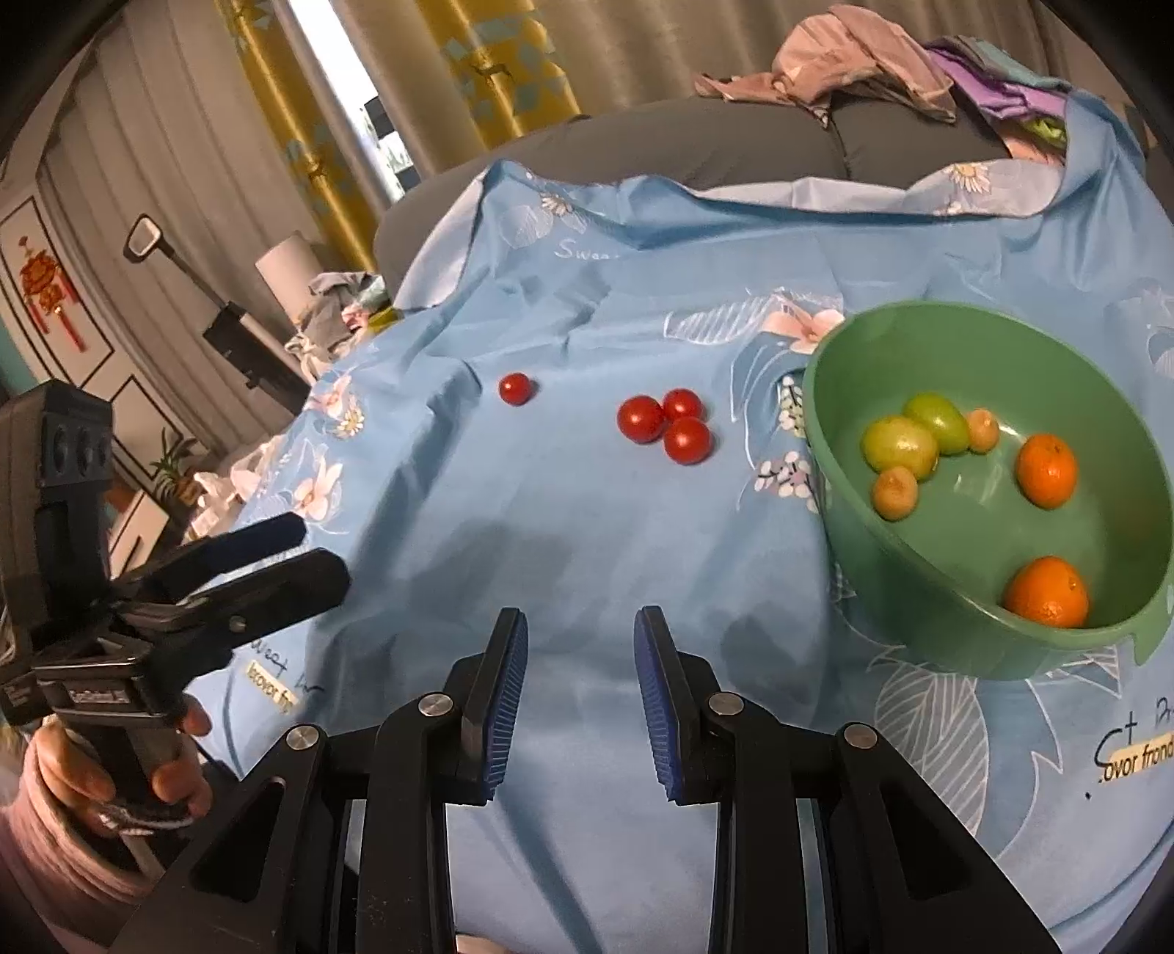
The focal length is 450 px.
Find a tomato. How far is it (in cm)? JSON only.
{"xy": [642, 419], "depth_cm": 28.5}
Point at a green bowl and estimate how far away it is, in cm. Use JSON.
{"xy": [931, 574], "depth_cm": 10.3}
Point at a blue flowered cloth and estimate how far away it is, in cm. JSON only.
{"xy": [462, 505], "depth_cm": 31.9}
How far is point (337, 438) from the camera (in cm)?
44.6
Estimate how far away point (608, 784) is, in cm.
16.4
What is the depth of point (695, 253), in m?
0.479
